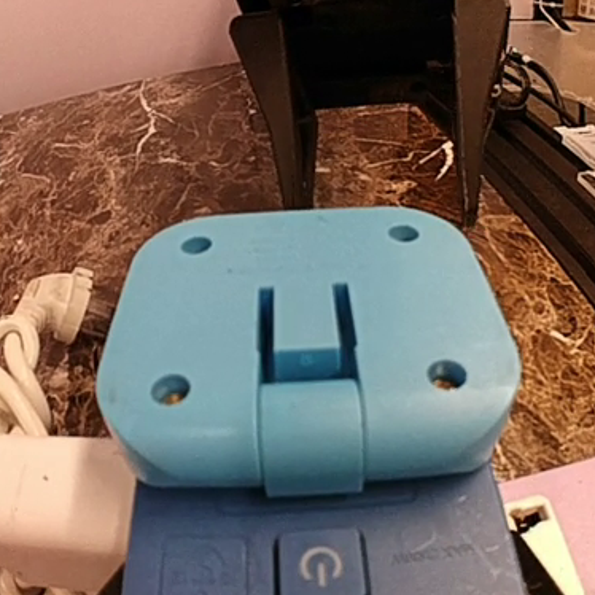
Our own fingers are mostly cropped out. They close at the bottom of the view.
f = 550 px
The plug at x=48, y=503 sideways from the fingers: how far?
left: 4.9 cm
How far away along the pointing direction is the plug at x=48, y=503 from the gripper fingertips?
0.8 cm
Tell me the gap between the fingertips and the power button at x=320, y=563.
2.8 cm
